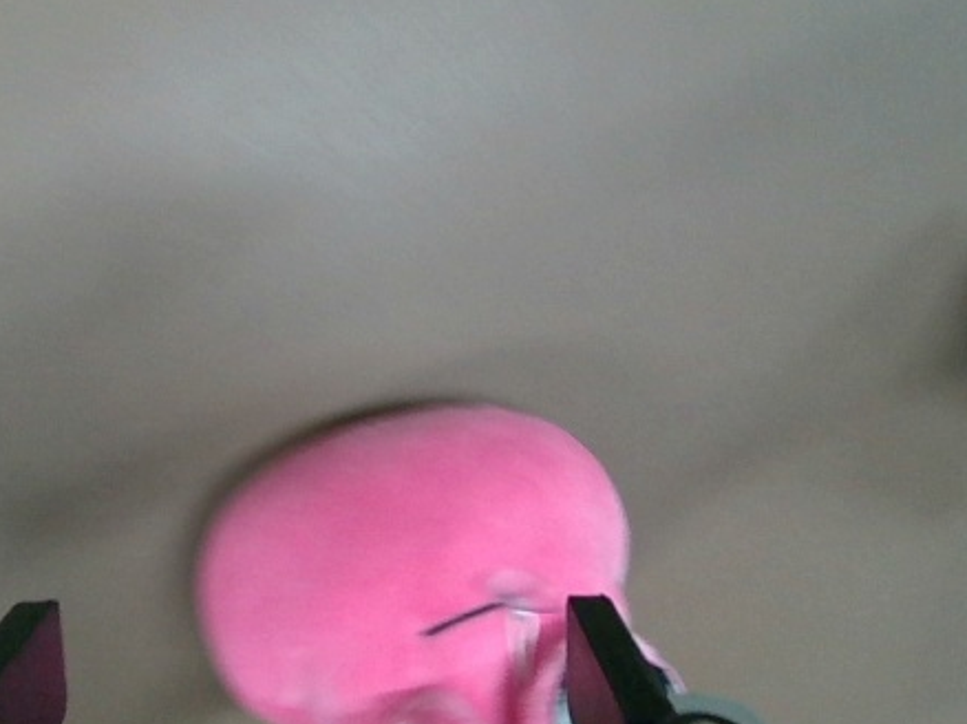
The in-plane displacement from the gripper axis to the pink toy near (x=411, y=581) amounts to 0.026 m to the right and 0.055 m down.
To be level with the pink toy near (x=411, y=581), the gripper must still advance 0.131 m.
